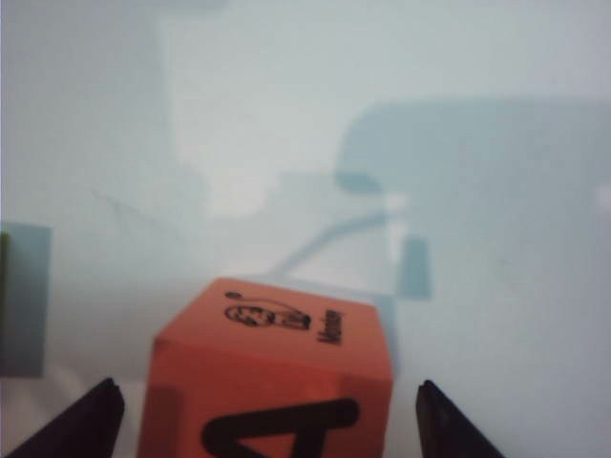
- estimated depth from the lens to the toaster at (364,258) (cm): No toaster in view
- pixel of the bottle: Not in this picture
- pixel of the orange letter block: (272,383)
